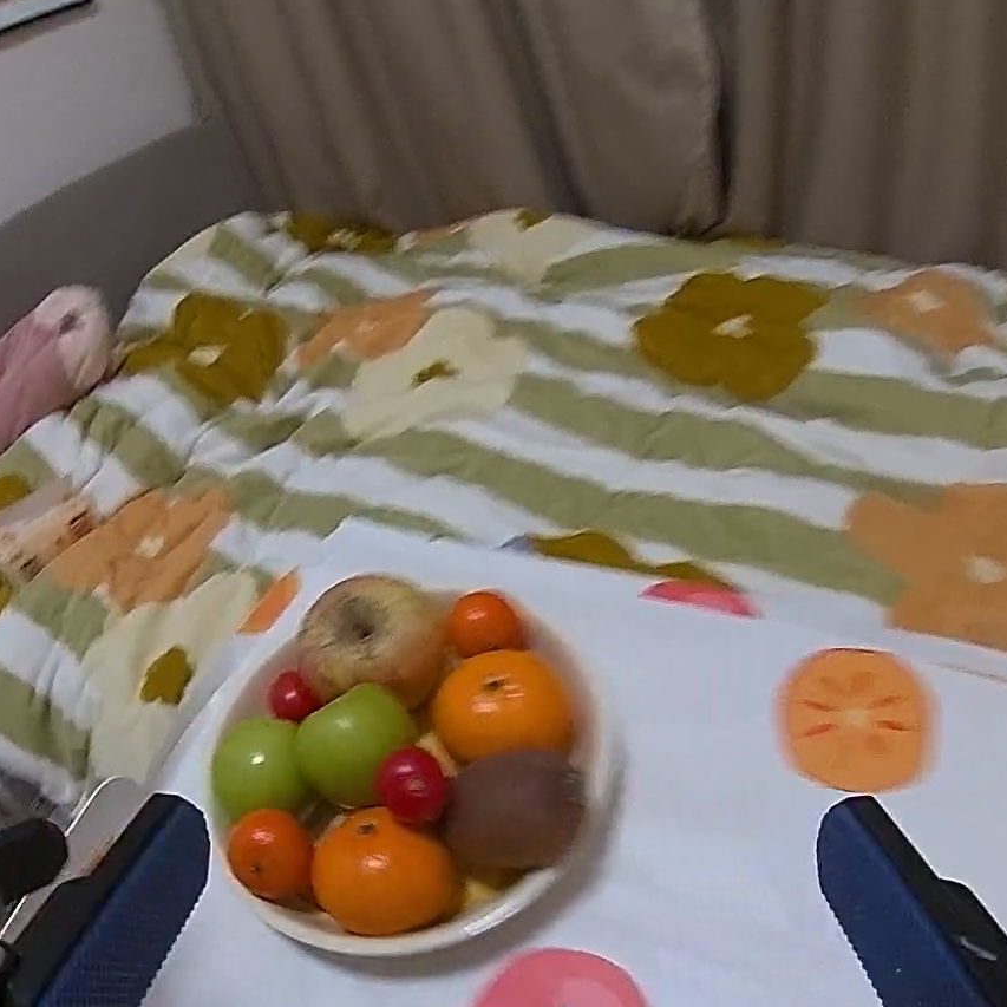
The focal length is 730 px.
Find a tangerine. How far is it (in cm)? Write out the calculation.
Position in the image: (502, 703)
Opposite edges: (431, 711), (568, 698)
Size in the image = sqrt((568 - 431)^2 + (711 - 698)^2) = 138 px
Real size ≈ 6.0 cm
Distance = focal length * real size / size in the image = 730 * 6.0 / 138 = 31.7 cm
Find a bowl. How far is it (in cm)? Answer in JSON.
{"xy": [246, 697], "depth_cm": 36.1}
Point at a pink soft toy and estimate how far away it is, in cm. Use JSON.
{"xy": [56, 351], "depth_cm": 88.1}
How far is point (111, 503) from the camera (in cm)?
87.8
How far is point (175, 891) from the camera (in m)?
0.095
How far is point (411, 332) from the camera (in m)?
1.008
